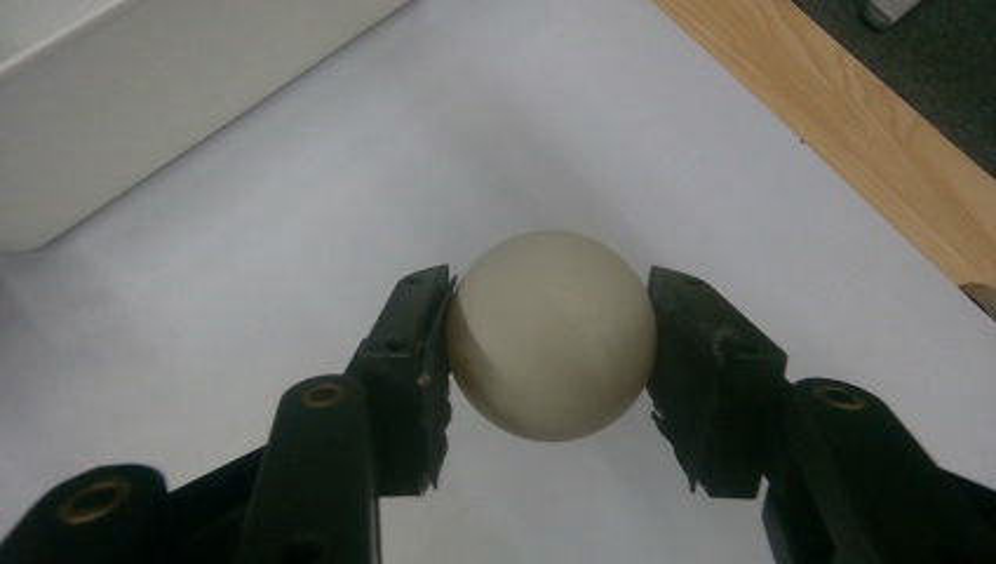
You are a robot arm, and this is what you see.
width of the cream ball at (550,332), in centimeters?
4 centimeters
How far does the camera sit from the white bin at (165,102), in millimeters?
229 millimeters
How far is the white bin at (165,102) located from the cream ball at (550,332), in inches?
9 inches
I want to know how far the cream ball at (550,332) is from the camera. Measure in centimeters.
9 centimeters
